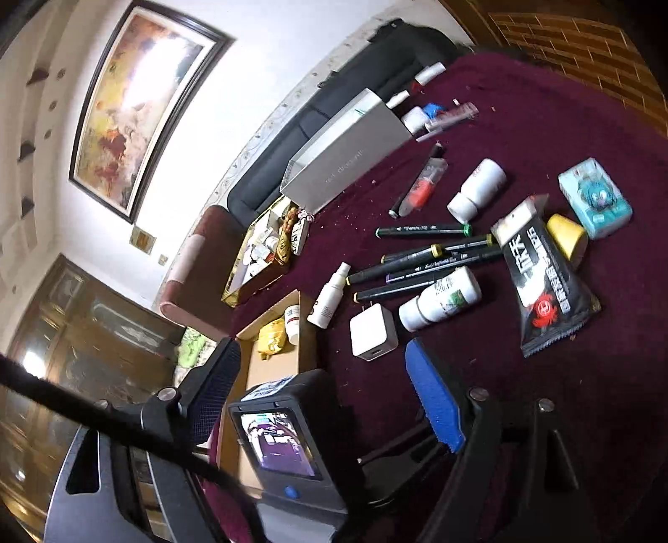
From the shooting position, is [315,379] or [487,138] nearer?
[315,379]

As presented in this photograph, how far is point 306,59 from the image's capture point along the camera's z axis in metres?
1.16

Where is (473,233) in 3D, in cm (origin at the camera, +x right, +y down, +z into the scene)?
(14.6, -3.9, 24.1)

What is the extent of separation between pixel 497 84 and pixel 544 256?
0.38 meters

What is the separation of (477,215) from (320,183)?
331 mm

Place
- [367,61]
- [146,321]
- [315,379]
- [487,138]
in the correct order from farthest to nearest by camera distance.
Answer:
1. [146,321]
2. [367,61]
3. [487,138]
4. [315,379]

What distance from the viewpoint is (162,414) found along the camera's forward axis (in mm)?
58

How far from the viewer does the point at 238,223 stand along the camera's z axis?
172.1 cm

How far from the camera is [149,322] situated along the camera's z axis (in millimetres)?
2750

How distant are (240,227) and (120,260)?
1.87 meters

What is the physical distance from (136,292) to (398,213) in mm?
3503

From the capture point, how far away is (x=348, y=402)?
25.5cm

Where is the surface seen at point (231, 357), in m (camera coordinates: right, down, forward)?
(-0.043, 0.037, 0.100)

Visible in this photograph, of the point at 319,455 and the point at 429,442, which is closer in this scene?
the point at 319,455

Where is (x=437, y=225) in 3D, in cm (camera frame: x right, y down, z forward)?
(11.5, -5.0, 26.8)

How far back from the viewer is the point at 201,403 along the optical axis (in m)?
0.07

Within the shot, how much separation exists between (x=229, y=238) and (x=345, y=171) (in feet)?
4.69

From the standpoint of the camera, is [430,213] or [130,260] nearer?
[430,213]

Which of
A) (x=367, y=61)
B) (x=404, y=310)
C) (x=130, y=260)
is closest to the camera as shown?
(x=404, y=310)

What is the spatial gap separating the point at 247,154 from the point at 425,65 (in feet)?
4.21

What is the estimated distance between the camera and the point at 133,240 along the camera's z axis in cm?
205.5

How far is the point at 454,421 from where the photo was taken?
65mm

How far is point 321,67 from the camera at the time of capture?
1.20m
